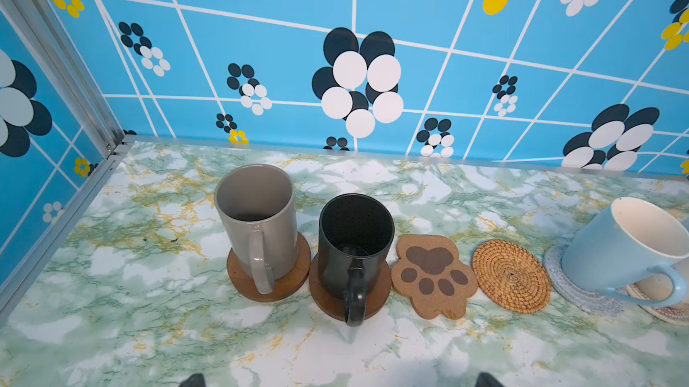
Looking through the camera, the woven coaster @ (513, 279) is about 38.8 centimetres away.
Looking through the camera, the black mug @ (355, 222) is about 34.1 centimetres away.
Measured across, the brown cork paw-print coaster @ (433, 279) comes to 11.7 centimetres.
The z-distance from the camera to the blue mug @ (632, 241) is 30.6 centimetres.
